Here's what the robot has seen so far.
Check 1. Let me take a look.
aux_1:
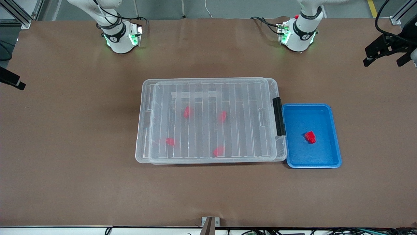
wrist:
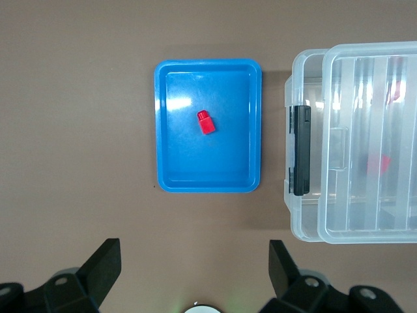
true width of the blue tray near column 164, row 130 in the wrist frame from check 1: 265 millimeters
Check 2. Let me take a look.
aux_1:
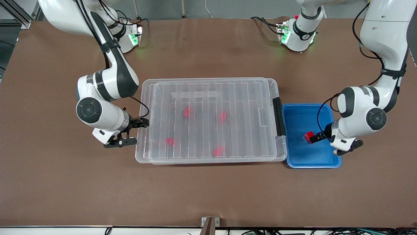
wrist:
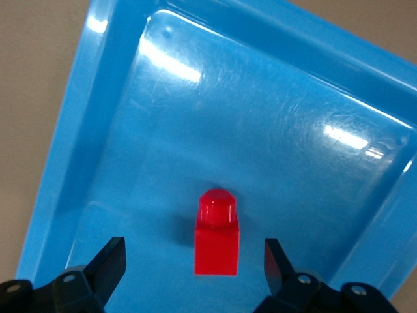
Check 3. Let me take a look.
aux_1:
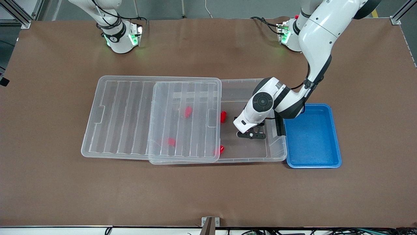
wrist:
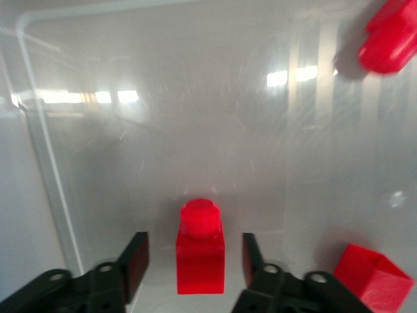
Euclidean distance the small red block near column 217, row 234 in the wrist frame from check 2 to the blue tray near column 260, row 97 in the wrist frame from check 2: 98 millimeters
